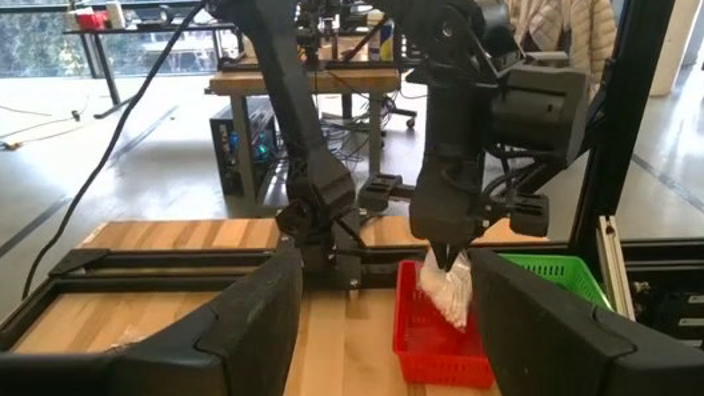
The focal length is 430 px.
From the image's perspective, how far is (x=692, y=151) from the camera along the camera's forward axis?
2785 millimetres

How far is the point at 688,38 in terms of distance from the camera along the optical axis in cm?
361.2

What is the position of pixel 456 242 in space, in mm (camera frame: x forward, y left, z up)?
(393, -95, -40)

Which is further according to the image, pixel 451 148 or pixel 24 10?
pixel 24 10

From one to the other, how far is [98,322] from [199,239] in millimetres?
195

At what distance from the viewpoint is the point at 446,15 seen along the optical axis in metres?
0.33

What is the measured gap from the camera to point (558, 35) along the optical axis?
8.046ft

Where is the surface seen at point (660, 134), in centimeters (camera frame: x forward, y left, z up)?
(305.3, -221.1, 45.9)

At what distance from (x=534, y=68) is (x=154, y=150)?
3.36 metres

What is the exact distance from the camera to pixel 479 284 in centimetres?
9.9

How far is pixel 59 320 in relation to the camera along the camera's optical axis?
0.56 meters

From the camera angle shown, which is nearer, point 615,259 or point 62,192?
point 615,259

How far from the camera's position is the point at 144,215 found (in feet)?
7.88

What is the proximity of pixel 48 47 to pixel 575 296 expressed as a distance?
5.52 metres

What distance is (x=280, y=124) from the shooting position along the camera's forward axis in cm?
51.4

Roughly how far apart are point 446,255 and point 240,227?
15.82 inches

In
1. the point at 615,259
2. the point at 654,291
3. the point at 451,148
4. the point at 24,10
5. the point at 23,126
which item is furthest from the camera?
the point at 24,10

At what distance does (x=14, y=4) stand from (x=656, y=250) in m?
5.53

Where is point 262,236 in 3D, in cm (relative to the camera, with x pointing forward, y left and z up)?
(70.1, 14.5, -6.2)

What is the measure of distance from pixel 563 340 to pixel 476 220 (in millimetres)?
346

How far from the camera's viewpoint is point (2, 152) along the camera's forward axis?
3364 millimetres

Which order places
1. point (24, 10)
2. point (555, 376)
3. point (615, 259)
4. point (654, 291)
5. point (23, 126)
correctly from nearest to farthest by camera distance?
point (555, 376) < point (615, 259) < point (654, 291) < point (23, 126) < point (24, 10)

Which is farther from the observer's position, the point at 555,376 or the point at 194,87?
the point at 194,87
